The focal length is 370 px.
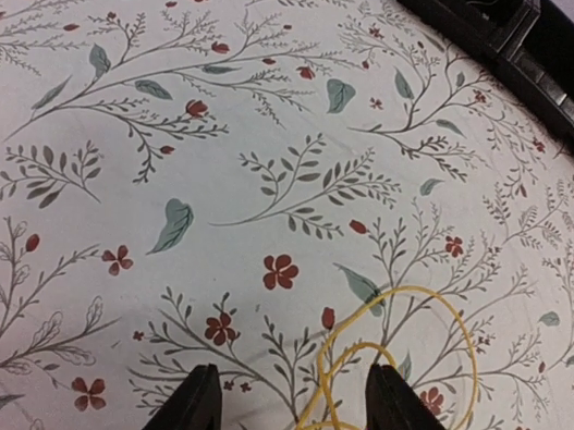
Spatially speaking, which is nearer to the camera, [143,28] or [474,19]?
[143,28]

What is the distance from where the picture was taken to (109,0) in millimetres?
201

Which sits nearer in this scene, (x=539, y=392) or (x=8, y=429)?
(x=8, y=429)

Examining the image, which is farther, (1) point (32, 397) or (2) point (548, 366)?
(2) point (548, 366)

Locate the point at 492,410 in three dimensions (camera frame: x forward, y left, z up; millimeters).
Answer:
(157, -108, -105)

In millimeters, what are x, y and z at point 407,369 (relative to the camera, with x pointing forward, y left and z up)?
(156, -55, -72)

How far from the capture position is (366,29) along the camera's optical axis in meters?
0.267

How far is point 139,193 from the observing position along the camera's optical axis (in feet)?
0.506

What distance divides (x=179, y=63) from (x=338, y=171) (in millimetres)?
108

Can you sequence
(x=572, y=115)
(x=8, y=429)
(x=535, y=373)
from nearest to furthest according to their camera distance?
(x=8, y=429), (x=535, y=373), (x=572, y=115)

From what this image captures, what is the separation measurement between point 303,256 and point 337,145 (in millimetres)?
70

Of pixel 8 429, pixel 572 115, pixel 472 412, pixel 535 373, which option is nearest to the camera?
pixel 8 429

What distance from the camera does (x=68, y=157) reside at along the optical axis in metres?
0.150

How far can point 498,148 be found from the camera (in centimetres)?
25.4

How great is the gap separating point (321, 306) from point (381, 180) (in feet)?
0.268

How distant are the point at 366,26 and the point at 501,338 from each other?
0.248 m

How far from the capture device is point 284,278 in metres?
0.158

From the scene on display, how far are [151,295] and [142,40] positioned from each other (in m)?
0.149

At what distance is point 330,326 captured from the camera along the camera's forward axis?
155 mm

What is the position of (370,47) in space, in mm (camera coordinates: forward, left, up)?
(257, -64, 127)

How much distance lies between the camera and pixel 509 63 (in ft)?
0.898

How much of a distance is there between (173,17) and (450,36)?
0.835ft

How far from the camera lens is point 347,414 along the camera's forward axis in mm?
139
